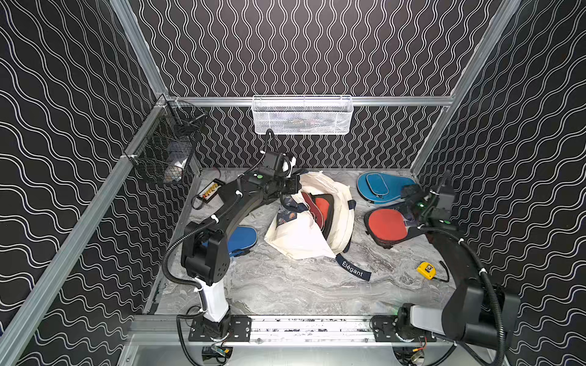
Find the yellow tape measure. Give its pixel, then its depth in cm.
(427, 270), 86.6 cm
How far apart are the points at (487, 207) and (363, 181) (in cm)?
48.7
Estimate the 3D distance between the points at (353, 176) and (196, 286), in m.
0.919
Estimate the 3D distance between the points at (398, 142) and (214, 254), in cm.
103.1
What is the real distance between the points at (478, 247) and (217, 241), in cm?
89.7
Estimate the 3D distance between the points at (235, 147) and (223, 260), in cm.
77.6
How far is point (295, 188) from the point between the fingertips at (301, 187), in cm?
11.2
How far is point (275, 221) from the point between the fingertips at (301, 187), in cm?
19.3
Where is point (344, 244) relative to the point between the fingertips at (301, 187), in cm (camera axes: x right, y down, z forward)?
15.9, 21.2, -3.5
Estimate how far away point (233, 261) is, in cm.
91.3
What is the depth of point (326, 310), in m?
0.798
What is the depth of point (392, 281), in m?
0.864
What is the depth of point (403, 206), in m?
1.056
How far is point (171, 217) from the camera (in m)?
1.025
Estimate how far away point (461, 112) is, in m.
0.932
